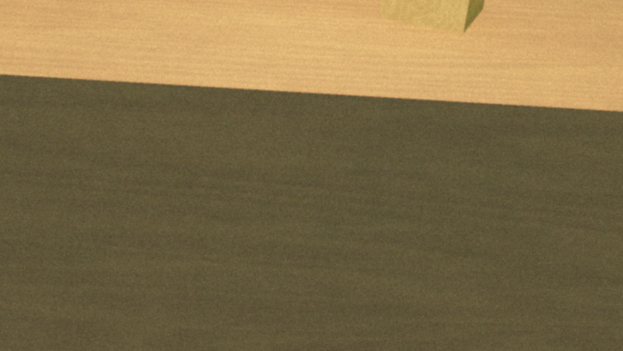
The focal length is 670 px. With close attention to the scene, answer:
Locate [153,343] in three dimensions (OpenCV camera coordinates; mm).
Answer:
(-70, 75, 299)

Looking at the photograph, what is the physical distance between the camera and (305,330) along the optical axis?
0.29 meters

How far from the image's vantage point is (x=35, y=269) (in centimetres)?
27.8

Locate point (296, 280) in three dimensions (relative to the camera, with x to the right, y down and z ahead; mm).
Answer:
(-6, 43, 275)

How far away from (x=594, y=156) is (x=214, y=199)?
0.14m

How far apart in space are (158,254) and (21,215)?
5.4 centimetres

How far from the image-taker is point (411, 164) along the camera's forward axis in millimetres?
243

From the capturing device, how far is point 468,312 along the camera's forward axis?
28.1 centimetres

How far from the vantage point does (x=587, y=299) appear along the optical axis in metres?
0.27

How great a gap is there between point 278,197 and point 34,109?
0.300 feet

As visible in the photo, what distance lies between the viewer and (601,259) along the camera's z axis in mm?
263

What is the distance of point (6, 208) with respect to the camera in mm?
262

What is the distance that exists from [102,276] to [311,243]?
0.09 metres

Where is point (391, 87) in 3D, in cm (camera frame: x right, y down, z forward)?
(2.8, -3.1, 23.6)

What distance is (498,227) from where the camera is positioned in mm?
257

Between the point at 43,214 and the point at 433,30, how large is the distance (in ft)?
0.57

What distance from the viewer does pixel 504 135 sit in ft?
0.77
